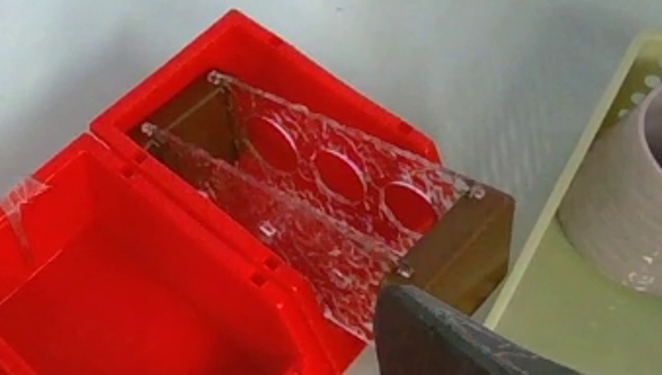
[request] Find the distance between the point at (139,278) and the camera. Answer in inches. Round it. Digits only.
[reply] 19
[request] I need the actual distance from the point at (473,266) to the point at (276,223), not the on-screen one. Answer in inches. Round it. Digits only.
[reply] 4
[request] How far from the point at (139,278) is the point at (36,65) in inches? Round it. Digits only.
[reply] 7
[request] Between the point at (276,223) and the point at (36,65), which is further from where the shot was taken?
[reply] point at (36,65)
